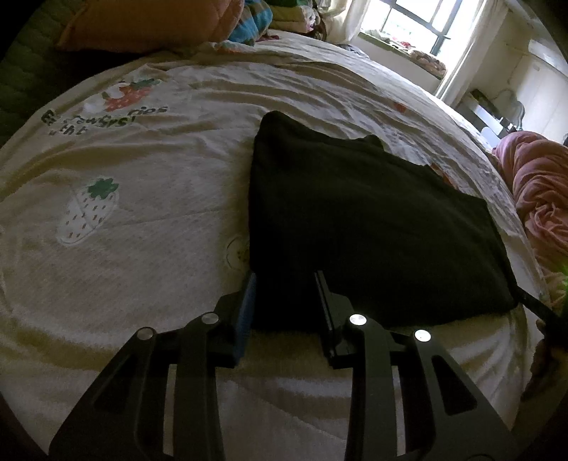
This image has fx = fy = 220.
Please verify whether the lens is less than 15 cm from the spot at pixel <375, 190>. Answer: No.
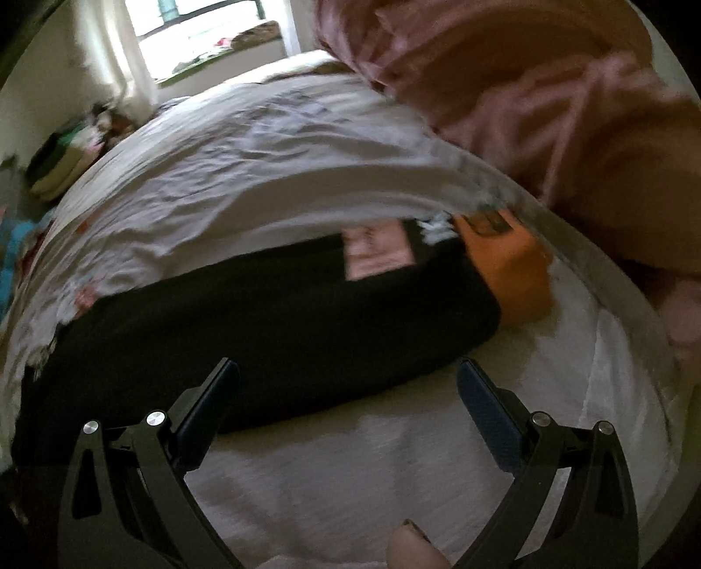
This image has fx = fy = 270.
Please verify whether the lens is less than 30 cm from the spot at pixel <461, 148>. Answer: Yes.
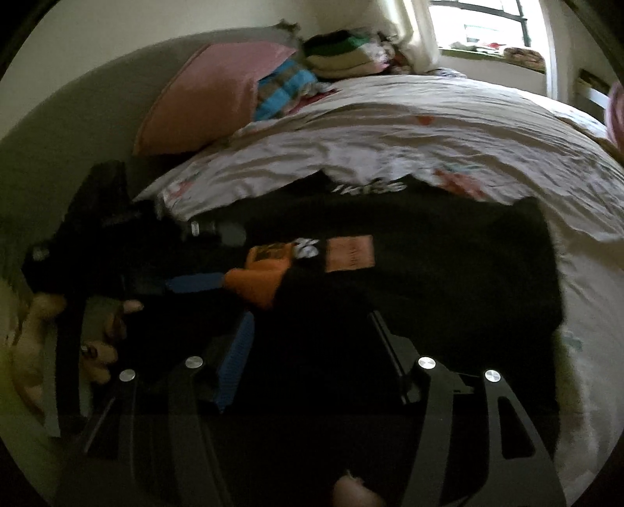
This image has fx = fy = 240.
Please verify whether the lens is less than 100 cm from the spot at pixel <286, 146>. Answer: Yes.
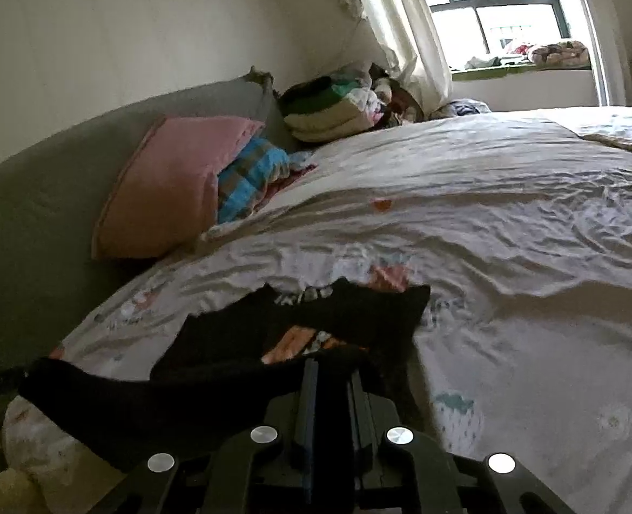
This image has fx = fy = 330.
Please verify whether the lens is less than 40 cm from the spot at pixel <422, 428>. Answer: Yes.
